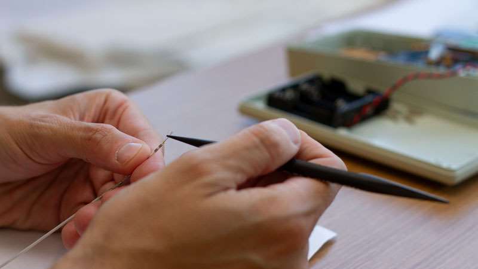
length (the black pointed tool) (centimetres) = 14.5
